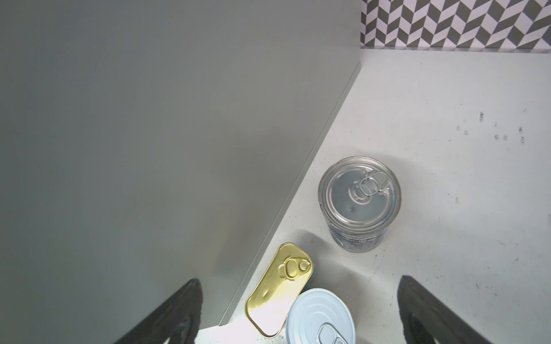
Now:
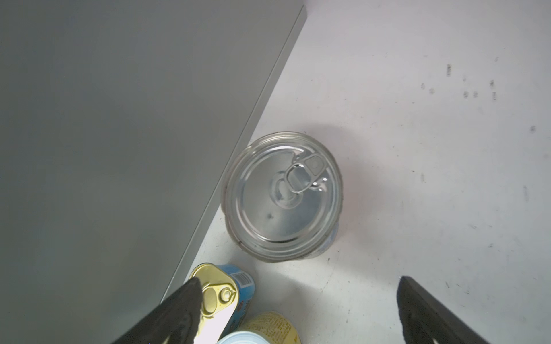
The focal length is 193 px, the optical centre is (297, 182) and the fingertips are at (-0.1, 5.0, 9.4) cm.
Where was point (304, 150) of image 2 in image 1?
[373, 169]
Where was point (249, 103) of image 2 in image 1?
[317, 133]
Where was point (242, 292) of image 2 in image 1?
[313, 267]
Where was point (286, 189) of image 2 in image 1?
[360, 192]
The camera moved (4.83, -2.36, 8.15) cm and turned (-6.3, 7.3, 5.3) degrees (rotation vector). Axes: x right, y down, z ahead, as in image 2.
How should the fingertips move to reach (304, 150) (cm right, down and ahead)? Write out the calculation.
Same point in image 1: (373, 169)
Lens distortion: small
With the camera's turn undone = (373, 169) rotated by (6.3, -7.3, -5.3) degrees = (344, 143)
Disparity in x = 344 - 304 = 40 px
Pixels from centre = 344 - 297 = 47 px
Depth = (focal length * move right - pixels from centre * move ahead) / disparity = (193 * 4.83 - 47 * 8.15) / 40 = (932.19 - 383.05) / 40 = 549.14 / 40 = 13.7 cm
Right of the camera = (x - centre x) * depth / focal length = (304 - 297) * 13.7 / 193 = 0.5 cm
Down from the camera = (y - centre y) * depth / focal length = (150 - 182) * 13.7 / 193 = -2.3 cm
From the fingertips = (right, down, depth) - fingertips = (0.5, -2.3, 13.7) - (-0.1, 5.0, 9.4) = (0.6, -7.3, 4.3) cm
Would the fingertips close on that exact spot? no
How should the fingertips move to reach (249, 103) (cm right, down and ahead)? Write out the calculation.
Same point in image 1: (317, 133)
Lens distortion: small
With the camera's turn undone = (317, 133) rotated by (6.3, -7.3, -5.3) degrees = (287, 109)
Disparity in x = 287 - 249 = 38 px
Pixels from centre = 287 - 297 = -10 px
Depth = (focal length * move right - pixels from centre * move ahead) / disparity = (193 * 4.83 - (-10) * 8.15) / 38 = (932.19 - (-81.5)) / 38 = 1013.69 / 38 = 26.7 cm
Right of the camera ≈ -6.6 cm
Down from the camera ≈ -10.4 cm
From the fingertips = (right, down, depth) - fingertips = (-6.6, -10.4, 26.7) - (-0.1, 5.0, 9.4) = (-6.5, -15.4, 17.3) cm
Would the fingertips close on that exact spot? no
